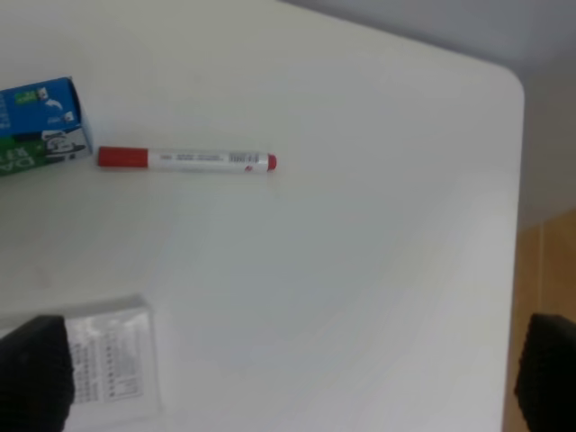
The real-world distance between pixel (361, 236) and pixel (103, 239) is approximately 21cm.
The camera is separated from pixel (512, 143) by 54cm.
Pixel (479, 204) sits 51cm from the camera.
